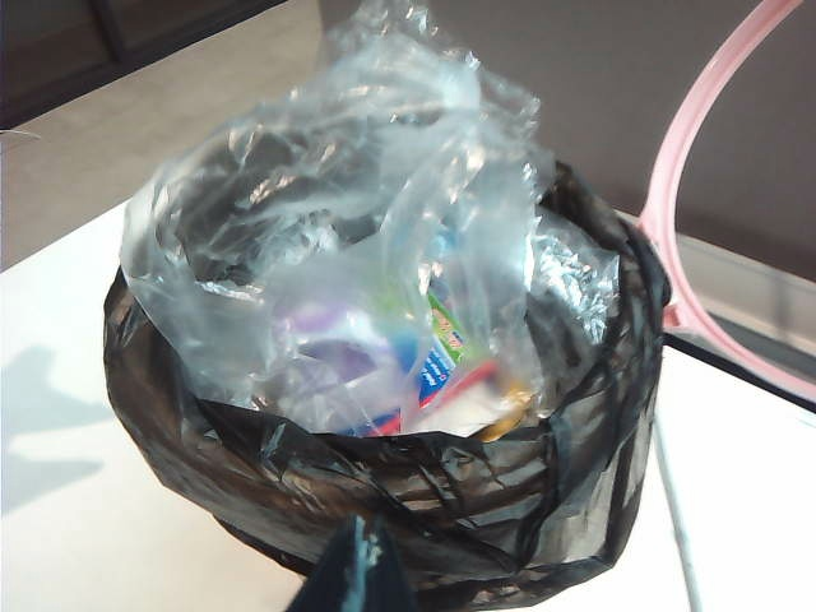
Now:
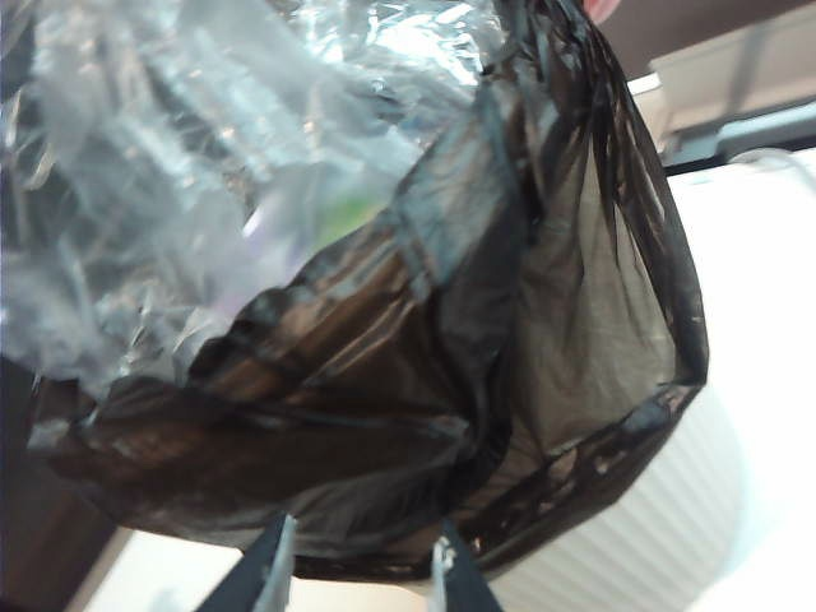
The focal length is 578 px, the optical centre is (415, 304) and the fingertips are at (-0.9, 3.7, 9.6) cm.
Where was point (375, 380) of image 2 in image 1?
[495, 535]
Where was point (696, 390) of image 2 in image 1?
[606, 566]
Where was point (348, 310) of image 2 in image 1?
[506, 492]
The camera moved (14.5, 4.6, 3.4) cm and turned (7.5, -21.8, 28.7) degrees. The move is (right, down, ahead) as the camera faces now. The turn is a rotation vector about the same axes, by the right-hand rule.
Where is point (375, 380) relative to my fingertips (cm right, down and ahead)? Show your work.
In image 1: (495, 535)
Lens distortion: small
With the camera's turn undone = (495, 535) rotated by (-7.5, 21.8, -28.7) degrees = (908, 530)
Disparity in x = 908 − 375 = 533 px
Pixels from centre = 908 − 415 = 493 px
Depth = (focal length × move right − pixels from centre × move ahead) / disparity = (578 × 14.5 − 493 × 3.4) / 533 = (8381 − 1676.2) / 533 = 6704.8 / 533 = 12.6 cm
Right of the camera = (x − centre x) × depth / focal length = (375 − 415) × 12.6 / 578 = -0.9 cm
Down from the camera = (y − centre y) × depth / focal length = (380 − 304) × 12.6 / 578 = 1.7 cm
Offset = (right, down, depth) − fingertips = (-0.9, 1.7, 12.6) − (-0.9, 3.7, 9.6) = (0.0, -2.0, 3.0) cm
If I closed now, would that point be between the fingertips? no
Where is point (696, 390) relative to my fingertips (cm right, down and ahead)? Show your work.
In image 1: (606, 566)
Lens distortion: small
With the camera's turn undone = (606, 566) rotated by (-7.5, 21.8, -28.7) degrees = (1103, 515)
Disparity in x = 1103 − 696 = 407 px
Pixels from centre = 1103 − 415 = 688 px
Depth = (focal length × move right − pixels from centre × move ahead) / disparity = (578 × 14.5 − 688 × 3.4) / 407 = (8381 − 2339.2) / 407 = 6041.8 / 407 = 14.8 cm
Right of the camera = (x − centre x) × depth / focal length = (696 − 415) × 14.8 / 578 = 7.2 cm
Down from the camera = (y − centre y) × depth / focal length = (390 − 304) × 14.8 / 578 = 2.2 cm
Offset = (right, down, depth) − fingertips = (7.2, 2.2, 14.8) − (-0.9, 3.7, 9.6) = (8.1, -1.5, 5.2) cm
If I closed now, would that point be between the fingertips? no
